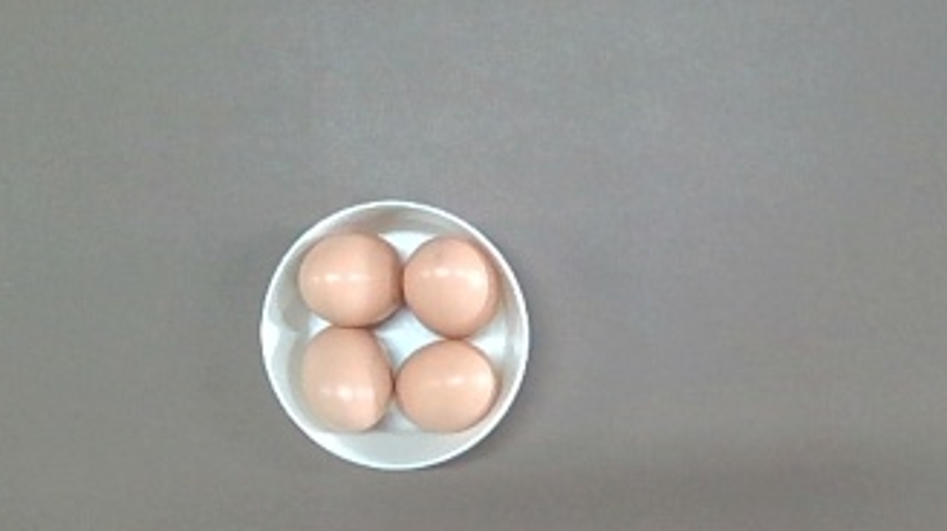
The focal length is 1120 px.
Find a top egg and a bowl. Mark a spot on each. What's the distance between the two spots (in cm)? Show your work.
Top egg: pixel (350, 269), depth: about 48.6 cm
Bowl: pixel (396, 442), depth: about 51.0 cm
Difference across the image: about 7.8 cm
Depth difference = 51.0 - 48.6 = 2.4 cm
Total distance = sqrt(difference across the image^2 + depth difference^2) = sqrt(7.8^2 + 2.4^2) = 8.2 cm
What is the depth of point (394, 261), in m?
0.50
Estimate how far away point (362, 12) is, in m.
0.52
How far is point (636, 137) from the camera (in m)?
0.53
